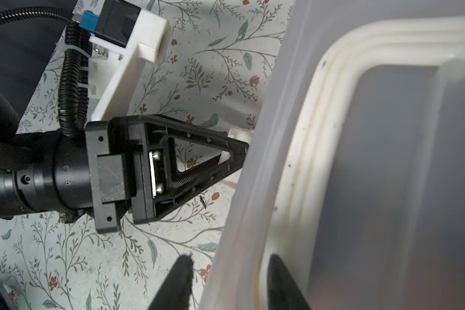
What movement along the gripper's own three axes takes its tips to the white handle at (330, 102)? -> 0.040 metres right, then 0.052 metres up, then 0.027 metres forward
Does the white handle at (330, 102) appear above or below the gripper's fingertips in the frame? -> above
